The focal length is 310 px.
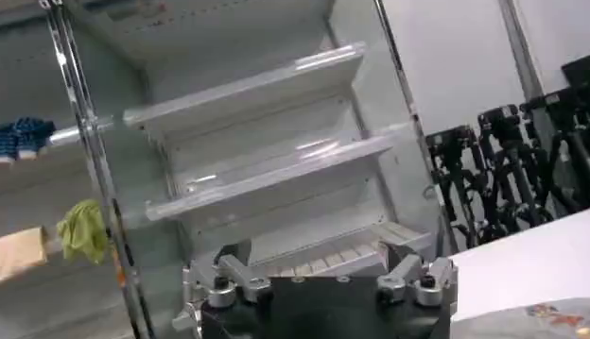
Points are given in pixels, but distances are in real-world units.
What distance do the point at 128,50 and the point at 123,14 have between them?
221 millimetres

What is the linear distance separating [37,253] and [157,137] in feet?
1.930

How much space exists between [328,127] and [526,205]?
879 millimetres

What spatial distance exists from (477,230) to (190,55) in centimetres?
144.2

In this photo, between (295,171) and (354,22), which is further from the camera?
(354,22)

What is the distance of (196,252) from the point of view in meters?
1.382

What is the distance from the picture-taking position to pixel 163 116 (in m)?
1.117

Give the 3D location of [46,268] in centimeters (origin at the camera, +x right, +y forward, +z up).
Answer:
(-109.8, 136.7, -43.9)

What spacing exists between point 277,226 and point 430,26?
135.0 cm

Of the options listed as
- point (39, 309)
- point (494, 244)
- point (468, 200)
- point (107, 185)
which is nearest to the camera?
point (494, 244)

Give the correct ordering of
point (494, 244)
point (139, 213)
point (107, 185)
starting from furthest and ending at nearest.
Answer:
point (139, 213), point (107, 185), point (494, 244)

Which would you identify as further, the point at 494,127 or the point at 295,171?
the point at 494,127

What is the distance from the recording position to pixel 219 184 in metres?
1.413

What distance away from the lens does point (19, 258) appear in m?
1.009

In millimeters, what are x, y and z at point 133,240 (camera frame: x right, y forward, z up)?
(-500, 961, -220)

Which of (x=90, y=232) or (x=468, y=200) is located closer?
(x=90, y=232)

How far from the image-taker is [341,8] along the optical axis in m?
1.278

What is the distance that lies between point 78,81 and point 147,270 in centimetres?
61.7

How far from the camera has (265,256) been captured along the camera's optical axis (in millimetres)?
1403

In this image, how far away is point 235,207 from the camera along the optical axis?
1.405 m

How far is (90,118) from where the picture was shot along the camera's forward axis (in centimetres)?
93.2

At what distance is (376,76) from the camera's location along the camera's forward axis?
1.130m

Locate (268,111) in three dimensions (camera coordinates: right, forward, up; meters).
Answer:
(-0.125, 1.455, 0.267)
